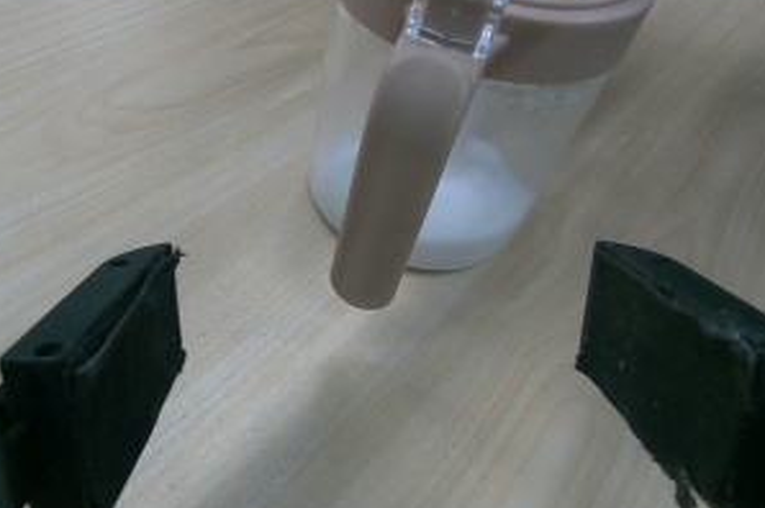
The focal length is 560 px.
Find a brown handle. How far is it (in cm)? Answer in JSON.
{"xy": [432, 75], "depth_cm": 10.1}
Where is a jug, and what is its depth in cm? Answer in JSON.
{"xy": [491, 14], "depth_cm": 10.0}
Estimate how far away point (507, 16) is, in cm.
11.2
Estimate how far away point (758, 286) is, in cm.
20.3
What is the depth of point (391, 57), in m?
0.10
